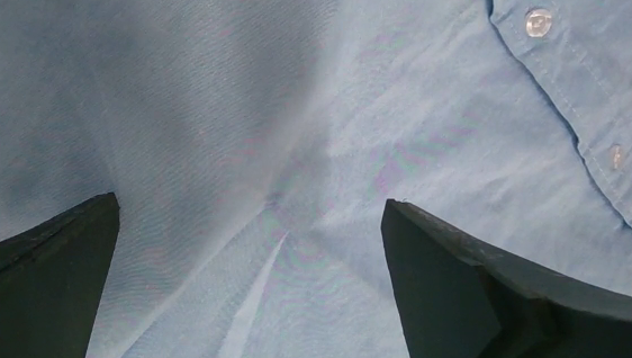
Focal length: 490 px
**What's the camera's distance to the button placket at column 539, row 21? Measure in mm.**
The camera is 215 millimetres from the button placket at column 539, row 21.

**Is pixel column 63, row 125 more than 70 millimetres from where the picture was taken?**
Yes.

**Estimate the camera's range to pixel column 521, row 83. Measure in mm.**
It's about 220 millimetres away.

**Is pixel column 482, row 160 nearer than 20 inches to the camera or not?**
Yes.

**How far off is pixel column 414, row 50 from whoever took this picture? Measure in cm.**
Its depth is about 19.5 centimetres.

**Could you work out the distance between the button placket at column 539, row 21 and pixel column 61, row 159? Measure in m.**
It comes to 0.200 metres.

